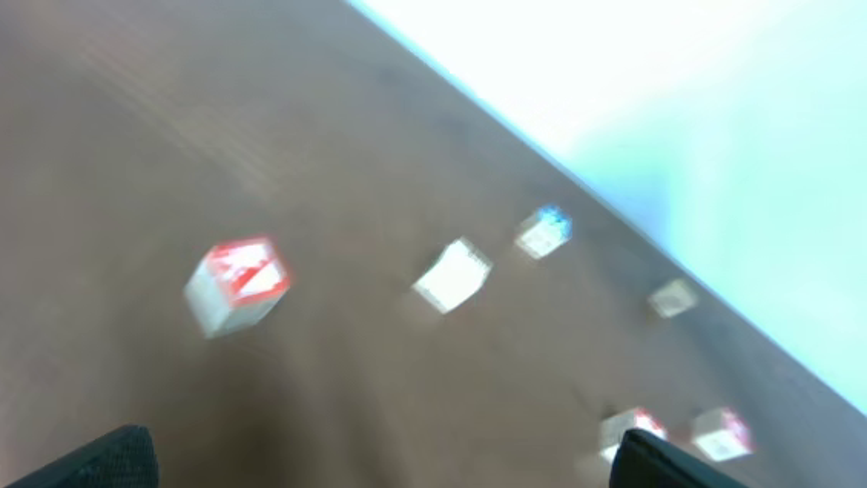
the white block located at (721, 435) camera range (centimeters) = 42.4
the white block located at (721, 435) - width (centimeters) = 4.6
